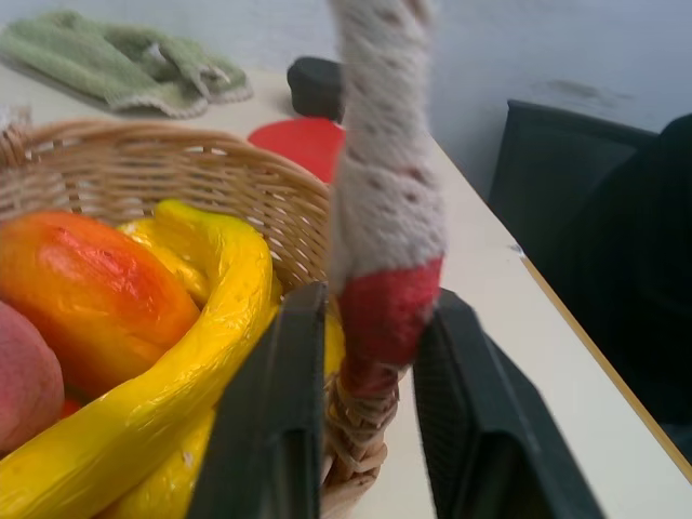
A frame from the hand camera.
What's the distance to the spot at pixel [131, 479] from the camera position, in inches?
5.0 in.
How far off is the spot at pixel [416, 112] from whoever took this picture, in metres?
0.069 m.
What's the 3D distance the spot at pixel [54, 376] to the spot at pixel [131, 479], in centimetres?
4.3 cm.
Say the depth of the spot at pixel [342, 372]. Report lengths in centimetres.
9.1 cm.
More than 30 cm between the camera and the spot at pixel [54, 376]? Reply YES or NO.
NO.
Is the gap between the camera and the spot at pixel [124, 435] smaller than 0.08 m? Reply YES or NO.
NO.
